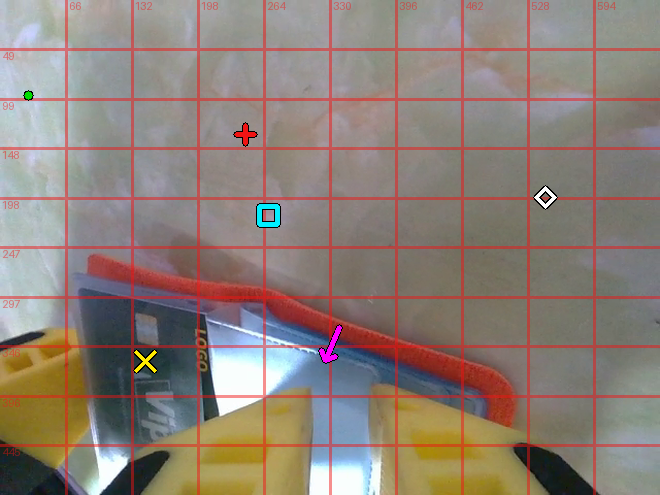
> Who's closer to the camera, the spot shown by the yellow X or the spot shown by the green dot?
The spot shown by the yellow X.
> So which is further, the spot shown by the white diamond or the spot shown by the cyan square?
The spot shown by the cyan square.
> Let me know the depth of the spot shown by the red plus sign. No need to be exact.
115 mm.
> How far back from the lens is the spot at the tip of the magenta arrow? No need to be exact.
97 mm.
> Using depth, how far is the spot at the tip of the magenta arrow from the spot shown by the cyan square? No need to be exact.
45 mm.
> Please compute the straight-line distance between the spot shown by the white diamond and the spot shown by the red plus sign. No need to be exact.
80 mm.
